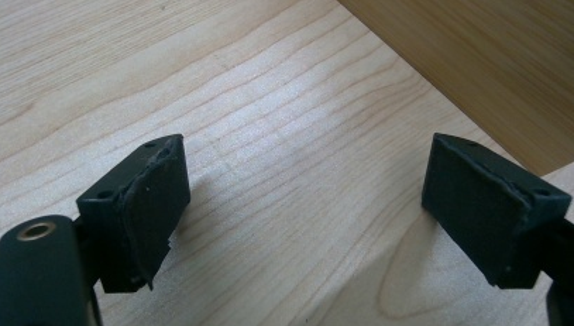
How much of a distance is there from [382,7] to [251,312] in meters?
0.118

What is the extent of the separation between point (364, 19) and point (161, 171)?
0.105m

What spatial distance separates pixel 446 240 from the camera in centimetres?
9.5

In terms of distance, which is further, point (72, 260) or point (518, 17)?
point (518, 17)

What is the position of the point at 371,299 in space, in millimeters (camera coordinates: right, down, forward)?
(24, 40, 88)

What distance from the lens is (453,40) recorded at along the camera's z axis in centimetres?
10.2

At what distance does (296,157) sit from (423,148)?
0.149 feet

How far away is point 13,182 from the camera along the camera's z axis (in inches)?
3.99

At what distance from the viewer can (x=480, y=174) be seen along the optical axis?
0.231 feet

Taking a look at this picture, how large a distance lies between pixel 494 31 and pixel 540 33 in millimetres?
12

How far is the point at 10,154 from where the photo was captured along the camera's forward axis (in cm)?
10.6

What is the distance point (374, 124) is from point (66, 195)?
0.354 ft

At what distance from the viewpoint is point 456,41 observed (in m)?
0.101

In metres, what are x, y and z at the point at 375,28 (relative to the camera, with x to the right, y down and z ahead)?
(0.037, -0.056, 0.128)

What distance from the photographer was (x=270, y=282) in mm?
90

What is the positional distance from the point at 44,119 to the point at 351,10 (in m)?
0.131

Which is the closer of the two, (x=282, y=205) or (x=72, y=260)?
(x=72, y=260)

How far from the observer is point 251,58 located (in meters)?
0.124

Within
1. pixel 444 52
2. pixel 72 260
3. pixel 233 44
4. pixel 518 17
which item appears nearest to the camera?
pixel 72 260

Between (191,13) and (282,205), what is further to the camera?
(191,13)

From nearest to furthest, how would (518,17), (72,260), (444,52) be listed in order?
(72,260), (518,17), (444,52)

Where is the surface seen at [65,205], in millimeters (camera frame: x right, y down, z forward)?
(-72, 14, 99)

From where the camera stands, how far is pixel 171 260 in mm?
92
